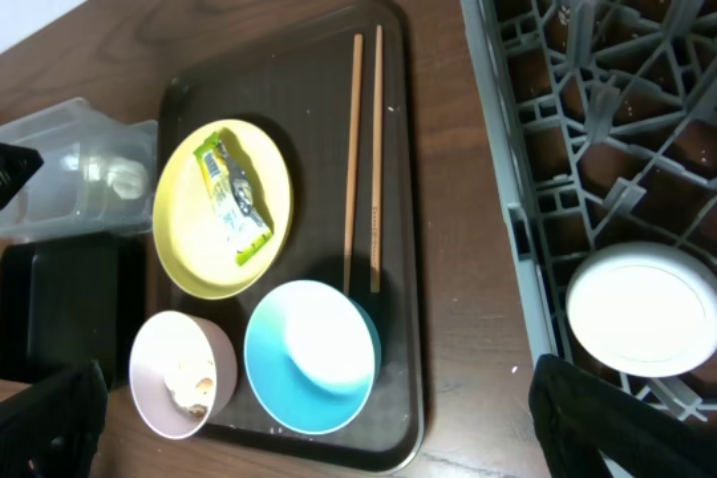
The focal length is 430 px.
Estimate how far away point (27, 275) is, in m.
0.632
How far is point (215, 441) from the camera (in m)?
0.433
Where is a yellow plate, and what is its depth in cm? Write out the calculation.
Position in the image: (194, 250)
Endpoints: (222, 121), (222, 298)
Apparent span = 298 - 121 = 177 px
Real span ~ 18.3 cm
Distance from the camera = focal length * real span / apparent span = 430 * 18.3 / 177 = 44.5 cm
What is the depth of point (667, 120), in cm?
26.4
